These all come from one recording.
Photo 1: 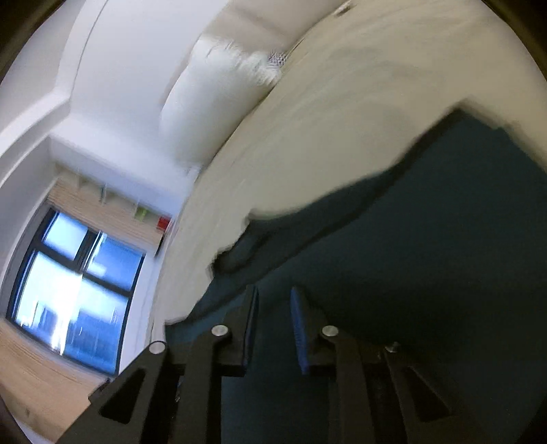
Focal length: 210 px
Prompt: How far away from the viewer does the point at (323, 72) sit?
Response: about 35 centimetres

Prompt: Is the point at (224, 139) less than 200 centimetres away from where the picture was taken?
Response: yep

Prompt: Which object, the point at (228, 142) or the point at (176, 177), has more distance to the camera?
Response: the point at (176, 177)

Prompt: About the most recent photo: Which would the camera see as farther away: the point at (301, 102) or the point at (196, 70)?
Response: the point at (196, 70)

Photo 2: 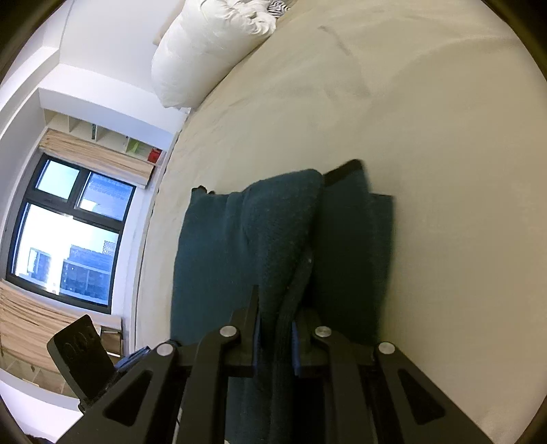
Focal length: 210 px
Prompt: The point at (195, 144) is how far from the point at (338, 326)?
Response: about 71 centimetres

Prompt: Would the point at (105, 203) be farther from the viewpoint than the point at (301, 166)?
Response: yep

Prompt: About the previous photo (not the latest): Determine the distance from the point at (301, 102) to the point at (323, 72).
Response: about 10 centimetres

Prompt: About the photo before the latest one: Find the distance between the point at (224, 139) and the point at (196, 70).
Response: about 39 centimetres

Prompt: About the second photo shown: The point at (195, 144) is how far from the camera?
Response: about 64 centimetres

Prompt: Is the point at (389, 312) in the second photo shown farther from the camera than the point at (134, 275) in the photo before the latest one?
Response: nope

